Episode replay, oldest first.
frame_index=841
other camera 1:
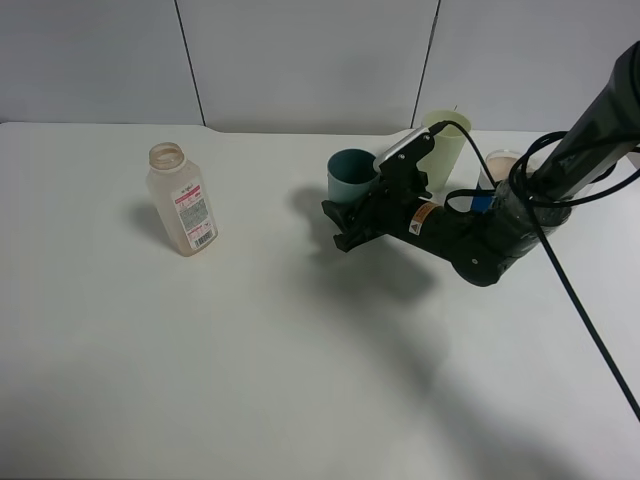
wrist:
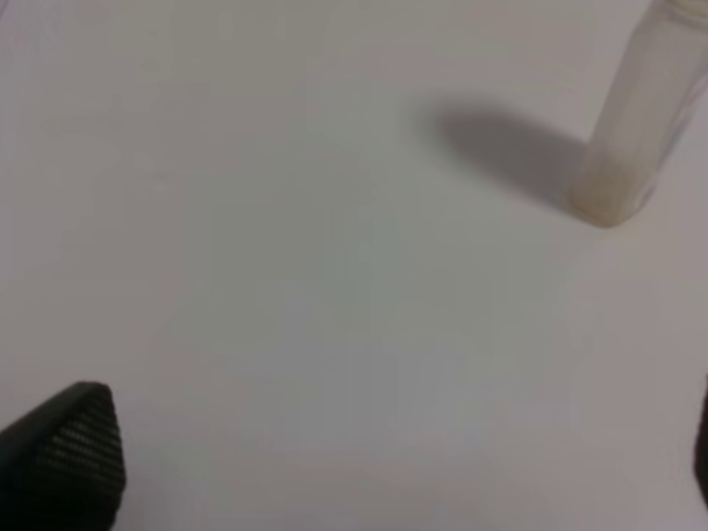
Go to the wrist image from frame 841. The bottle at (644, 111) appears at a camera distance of thirty-four centimetres.
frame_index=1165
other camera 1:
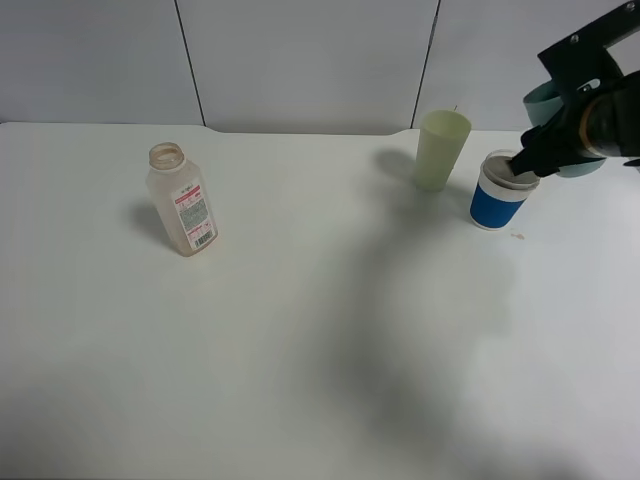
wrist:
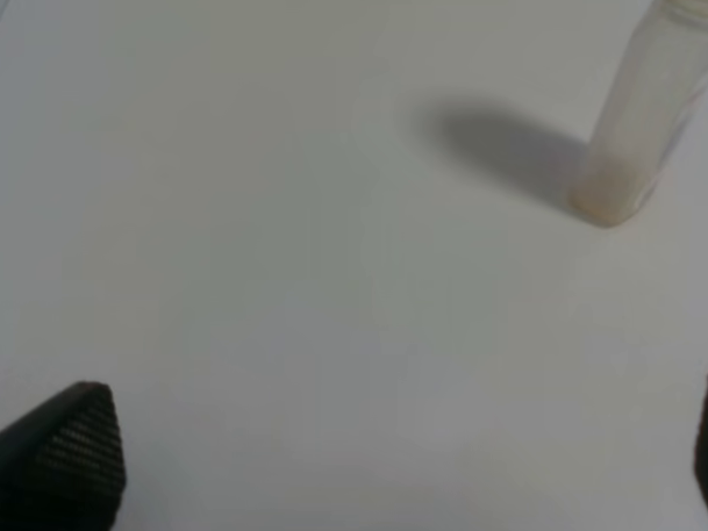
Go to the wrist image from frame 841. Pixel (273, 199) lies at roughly forty centimetres from the camera.
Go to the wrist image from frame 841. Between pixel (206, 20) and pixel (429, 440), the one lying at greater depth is pixel (206, 20).
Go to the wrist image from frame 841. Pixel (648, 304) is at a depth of thirty-six centimetres.
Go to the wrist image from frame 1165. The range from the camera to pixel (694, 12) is thirty centimetres.
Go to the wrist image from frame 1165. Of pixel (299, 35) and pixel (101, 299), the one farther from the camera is pixel (299, 35).
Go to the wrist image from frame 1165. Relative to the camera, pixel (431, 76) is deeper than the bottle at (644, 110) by fourteen centimetres.
